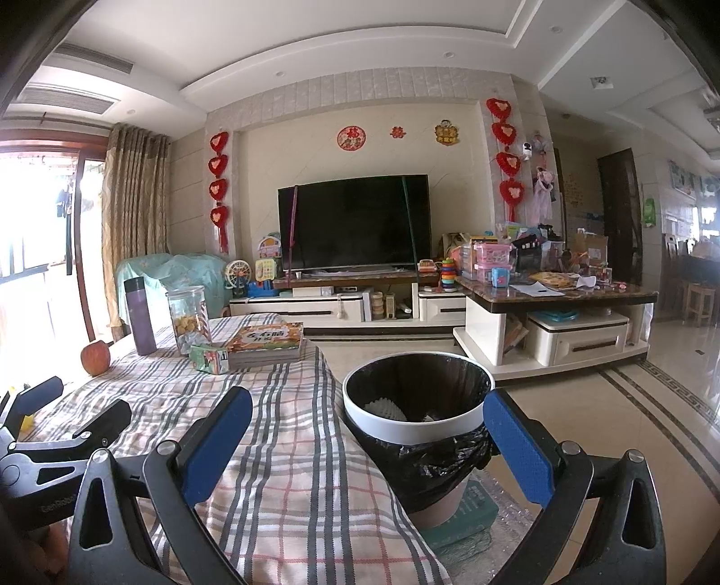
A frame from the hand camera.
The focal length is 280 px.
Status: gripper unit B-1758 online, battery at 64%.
What's the camera depth reading for the TV stand located at (342,306) (m)? Number only. Answer: 2.04
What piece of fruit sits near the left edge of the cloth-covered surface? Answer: It is a reddish apple.
what depth is the cluttered side cabinet located at (554,306) at
[m] Number only. Answer: 1.03
Quick one: how much further out is the point at (325,189) than the black liner located at (416,405) (m)? Number only. Answer: 1.58
What's the depth of the plaid-covered table located at (270,405) in this frame (m)? Number only. Answer: 0.34
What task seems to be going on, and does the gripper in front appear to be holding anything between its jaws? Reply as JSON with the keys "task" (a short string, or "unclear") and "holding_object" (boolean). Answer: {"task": "unclear", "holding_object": false}
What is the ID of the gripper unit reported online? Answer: Unit B-1758
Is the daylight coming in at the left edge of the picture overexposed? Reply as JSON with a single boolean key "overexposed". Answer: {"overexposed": true}
